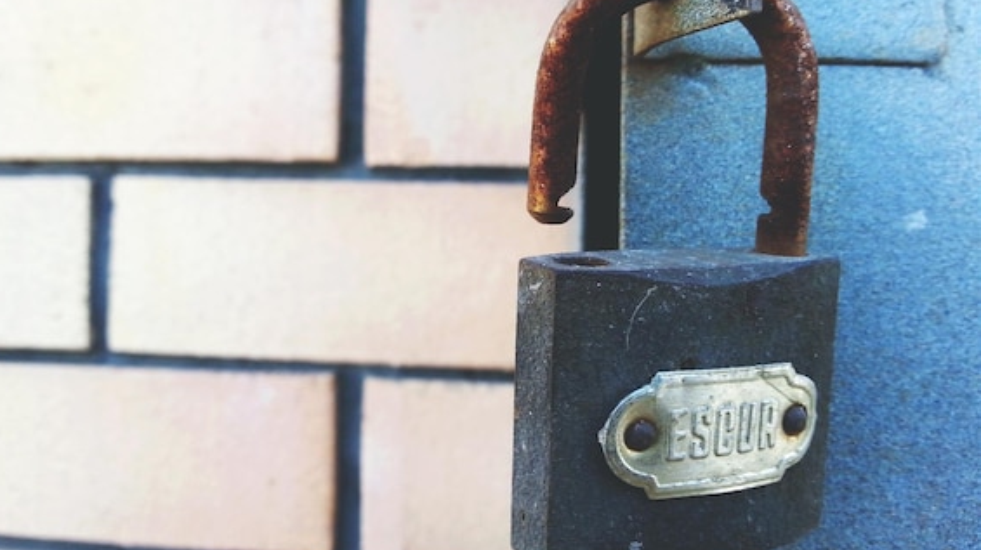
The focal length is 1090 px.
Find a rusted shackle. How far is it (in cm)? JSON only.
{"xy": [782, 89], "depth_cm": 22.4}
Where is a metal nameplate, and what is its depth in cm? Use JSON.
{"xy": [711, 431], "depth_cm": 21.0}
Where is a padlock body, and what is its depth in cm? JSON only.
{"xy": [620, 358], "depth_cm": 20.7}
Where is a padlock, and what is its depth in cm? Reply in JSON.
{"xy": [674, 335], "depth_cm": 21.0}
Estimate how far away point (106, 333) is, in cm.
32.4
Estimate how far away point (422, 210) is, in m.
0.31
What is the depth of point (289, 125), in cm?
31.4
